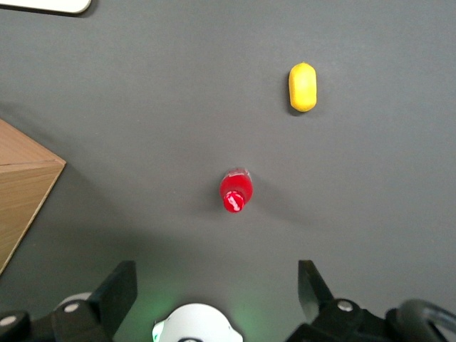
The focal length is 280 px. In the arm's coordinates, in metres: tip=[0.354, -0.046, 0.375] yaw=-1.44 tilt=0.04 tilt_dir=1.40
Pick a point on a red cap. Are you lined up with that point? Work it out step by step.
Red cap: at (233, 199)
Going straight down, the gripper lands at: (230, 194)
Offset right in the image ≈ 0.003 m
Offset up in the image ≈ -0.006 m
Image right, in the arm's axes = (cos(yaw), sin(yaw)) = (cos(-1.44), sin(-1.44)) = (0.130, -0.991)
Image up, in the arm's axes = (-sin(yaw), cos(yaw)) = (0.991, 0.130)
Move = offset right × image right + offset up × image up = 0.003 × (0.130, -0.991) + (-0.006) × (0.991, 0.130) = (-0.006, -0.004) m
Goal = tip + move = (0.354, -0.046) + (-0.006, -0.004) = (0.348, -0.050) m
Length of the move = √((-0.006)² + (-0.004)²) = 0.007 m
Lined up (within 0.02 m)? 0.007 < 0.02, so yes
